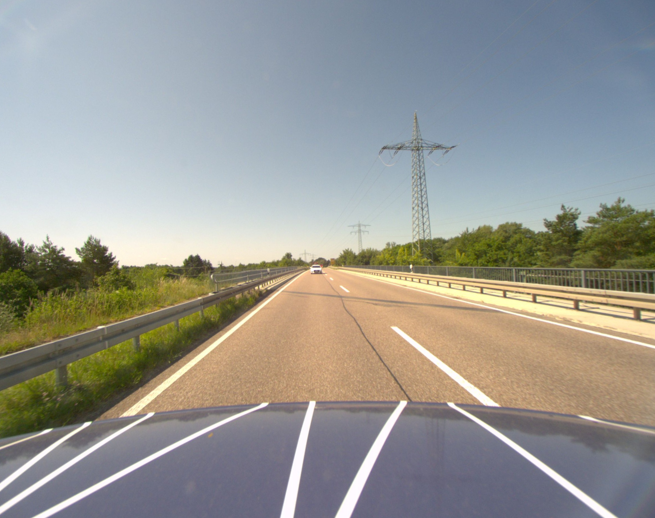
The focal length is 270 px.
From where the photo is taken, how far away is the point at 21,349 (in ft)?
17.6

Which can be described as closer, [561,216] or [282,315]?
[282,315]

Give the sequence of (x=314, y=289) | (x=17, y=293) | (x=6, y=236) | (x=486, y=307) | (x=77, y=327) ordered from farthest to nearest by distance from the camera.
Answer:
(x=6, y=236), (x=17, y=293), (x=314, y=289), (x=486, y=307), (x=77, y=327)

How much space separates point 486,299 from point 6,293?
45220 millimetres

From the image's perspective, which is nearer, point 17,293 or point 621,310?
point 621,310

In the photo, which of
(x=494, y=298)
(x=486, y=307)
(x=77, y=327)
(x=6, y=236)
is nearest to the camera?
(x=77, y=327)

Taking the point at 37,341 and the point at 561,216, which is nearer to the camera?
the point at 37,341

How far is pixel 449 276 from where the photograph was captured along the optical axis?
15999mm

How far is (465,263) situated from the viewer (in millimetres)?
34322

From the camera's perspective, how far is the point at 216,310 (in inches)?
341

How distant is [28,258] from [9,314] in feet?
132

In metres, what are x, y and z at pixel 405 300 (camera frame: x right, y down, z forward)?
(3.27, 1.78, 11.60)

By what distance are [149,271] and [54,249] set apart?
3317 centimetres

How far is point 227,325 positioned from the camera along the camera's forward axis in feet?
24.1

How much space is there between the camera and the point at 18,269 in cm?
3661

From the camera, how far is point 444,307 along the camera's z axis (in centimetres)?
972

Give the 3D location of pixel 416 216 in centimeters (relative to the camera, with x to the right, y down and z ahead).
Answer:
(1917, -909, 5984)

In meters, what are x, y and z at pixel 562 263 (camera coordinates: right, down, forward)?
(31.83, 0.62, 38.43)

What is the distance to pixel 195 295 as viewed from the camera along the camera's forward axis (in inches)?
523

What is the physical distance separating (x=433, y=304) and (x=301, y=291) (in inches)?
321

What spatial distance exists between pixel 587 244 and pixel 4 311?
1607 inches

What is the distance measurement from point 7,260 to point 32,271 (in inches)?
178

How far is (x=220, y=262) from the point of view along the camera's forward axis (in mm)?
55435
